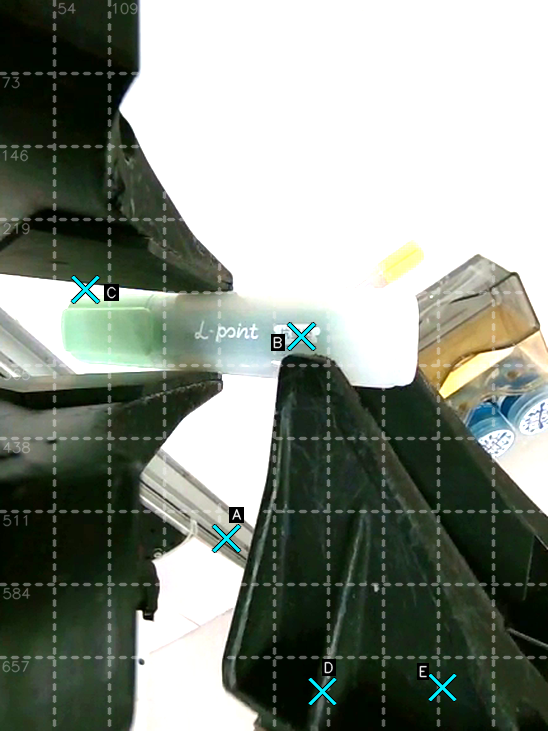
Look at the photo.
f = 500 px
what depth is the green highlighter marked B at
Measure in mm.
125 mm

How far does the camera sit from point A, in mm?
702 mm

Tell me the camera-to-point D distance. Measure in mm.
104 mm

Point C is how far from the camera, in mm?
442 mm

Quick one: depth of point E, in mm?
94 mm

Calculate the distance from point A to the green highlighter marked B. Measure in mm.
633 mm

